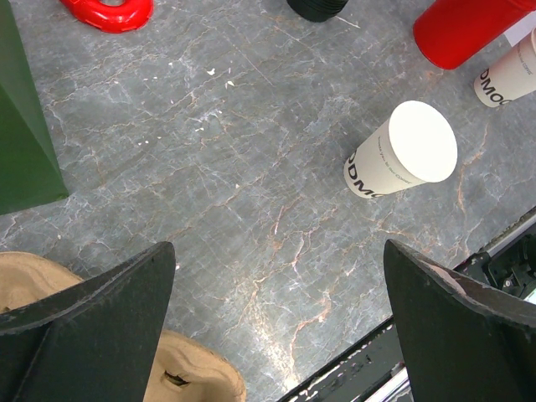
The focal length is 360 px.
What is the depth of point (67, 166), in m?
0.338
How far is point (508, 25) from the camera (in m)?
0.502
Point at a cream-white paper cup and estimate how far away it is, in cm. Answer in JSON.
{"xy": [403, 158], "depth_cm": 35.2}
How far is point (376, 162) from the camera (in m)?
0.383
